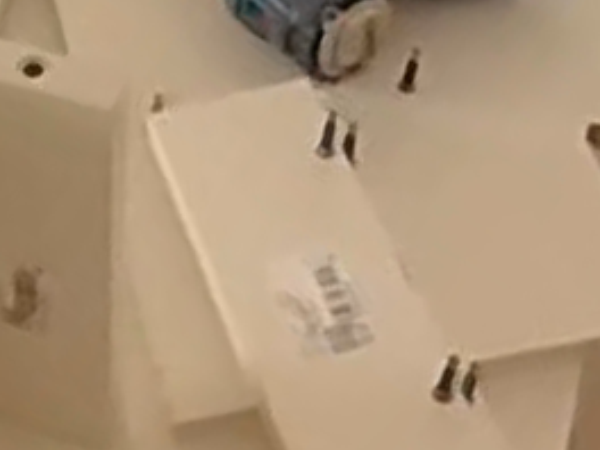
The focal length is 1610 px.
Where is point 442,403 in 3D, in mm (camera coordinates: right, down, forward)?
(63, 80, 739)

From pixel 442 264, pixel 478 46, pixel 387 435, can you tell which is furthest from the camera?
pixel 478 46

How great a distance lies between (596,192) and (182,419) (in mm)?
260

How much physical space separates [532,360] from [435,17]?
21.9 cm

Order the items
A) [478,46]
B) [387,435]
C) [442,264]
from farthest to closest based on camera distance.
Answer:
1. [478,46]
2. [442,264]
3. [387,435]

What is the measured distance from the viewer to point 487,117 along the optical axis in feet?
2.92

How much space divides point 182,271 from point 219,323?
0.113 ft

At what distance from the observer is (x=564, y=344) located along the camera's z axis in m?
0.79

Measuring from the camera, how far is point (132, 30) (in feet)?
3.09

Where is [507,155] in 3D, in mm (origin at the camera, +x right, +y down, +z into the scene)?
(111, -37, 880)

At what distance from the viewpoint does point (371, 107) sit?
856mm

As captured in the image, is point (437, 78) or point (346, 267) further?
point (437, 78)

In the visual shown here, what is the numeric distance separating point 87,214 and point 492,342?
0.25 m

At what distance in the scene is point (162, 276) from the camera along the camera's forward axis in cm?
80.0

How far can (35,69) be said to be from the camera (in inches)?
21.97

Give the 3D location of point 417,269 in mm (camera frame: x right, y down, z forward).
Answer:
(57, 22, 801)

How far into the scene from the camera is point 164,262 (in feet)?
2.62

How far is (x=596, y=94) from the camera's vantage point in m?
0.93

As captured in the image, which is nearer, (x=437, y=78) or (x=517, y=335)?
(x=517, y=335)

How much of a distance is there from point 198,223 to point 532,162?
0.673 feet

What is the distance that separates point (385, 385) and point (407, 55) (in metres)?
0.22

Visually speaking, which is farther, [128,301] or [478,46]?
[478,46]

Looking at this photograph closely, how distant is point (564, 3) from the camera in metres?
0.94
